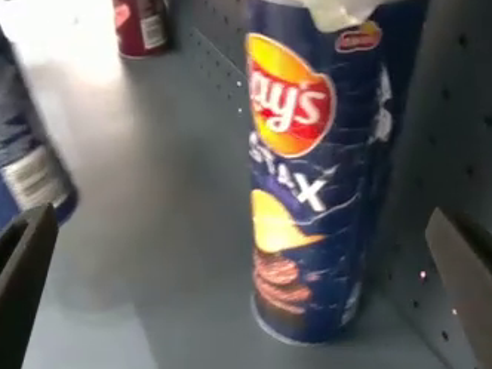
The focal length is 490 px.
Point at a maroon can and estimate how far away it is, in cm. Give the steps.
Pixel: (140, 8)
Opposite edges: (114, 15), (165, 9)
Size in the image = √((165 − 114)² + (15 − 9)²) = 51 px
Physical size ≈ 5.7 cm
Depth = focal length × physical size ÷ size in the image = 490 × 5.7 ÷ 51 = 54.8 cm
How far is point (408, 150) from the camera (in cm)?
25.0
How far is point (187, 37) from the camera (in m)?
0.517
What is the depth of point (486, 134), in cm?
20.3
